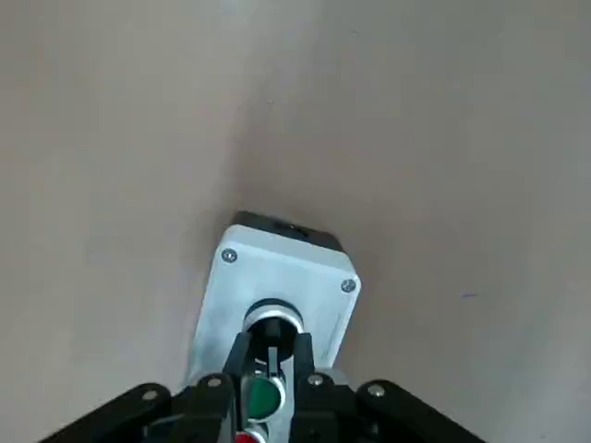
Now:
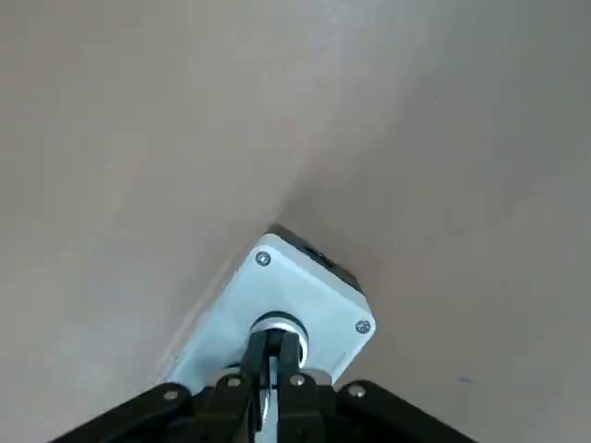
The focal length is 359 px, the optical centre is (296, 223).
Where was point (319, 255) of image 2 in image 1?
[291, 227]
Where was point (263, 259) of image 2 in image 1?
[230, 256]
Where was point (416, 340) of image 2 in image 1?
[413, 274]
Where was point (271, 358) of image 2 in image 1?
[271, 349]
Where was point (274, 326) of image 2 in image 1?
[262, 316]
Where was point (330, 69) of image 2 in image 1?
[238, 37]
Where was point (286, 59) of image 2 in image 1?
[190, 41]
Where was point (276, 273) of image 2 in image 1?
[249, 265]
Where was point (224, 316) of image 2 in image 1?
[214, 321]
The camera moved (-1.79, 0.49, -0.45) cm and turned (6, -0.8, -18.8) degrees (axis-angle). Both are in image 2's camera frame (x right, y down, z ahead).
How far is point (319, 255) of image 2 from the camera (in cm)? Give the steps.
In image 1: (291, 227)
Lens distortion: small
Without the rotation = (291, 227) rotated by (-6, 0.8, 18.8) degrees = (289, 263)
Disparity in x = 289 - 319 = -30 px
Pixels from centre = 289 - 296 = -7 px
Depth = (focal length * move right - pixels from centre * move ahead) / disparity = (359 * (-1.79) - (-7) * (-0.45)) / (-30) = (-642.61 - 3.15) / (-30) = -645.76 / (-30) = 21.5 cm
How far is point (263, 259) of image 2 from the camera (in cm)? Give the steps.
In image 1: (230, 256)
Lens distortion: small
Without the rotation = (230, 256) rotated by (-6, 0.8, 18.8) degrees = (221, 271)
Disparity in x = 221 - 263 = -42 px
Pixels from centre = 221 - 296 = -75 px
Depth = (focal length * move right - pixels from centre * move ahead) / disparity = (359 * (-1.79) - (-75) * (-0.45)) / (-42) = (-642.61 - 33.75) / (-42) = -676.36 / (-42) = 16.1 cm
